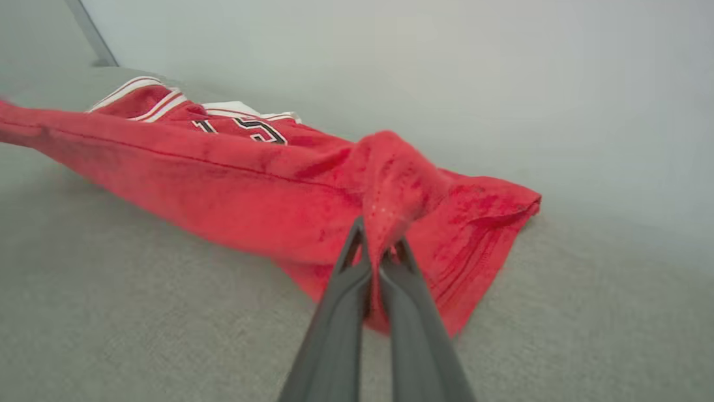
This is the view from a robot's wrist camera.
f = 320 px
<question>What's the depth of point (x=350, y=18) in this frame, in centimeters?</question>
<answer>44.3 cm</answer>
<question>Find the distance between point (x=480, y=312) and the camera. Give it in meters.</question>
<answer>0.211 m</answer>
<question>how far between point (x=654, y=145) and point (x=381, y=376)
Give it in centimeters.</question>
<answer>38.7 cm</answer>
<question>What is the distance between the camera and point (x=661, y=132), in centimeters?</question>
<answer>32.1 cm</answer>
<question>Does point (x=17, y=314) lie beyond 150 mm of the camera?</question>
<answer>Yes</answer>
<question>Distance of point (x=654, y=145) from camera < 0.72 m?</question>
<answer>Yes</answer>
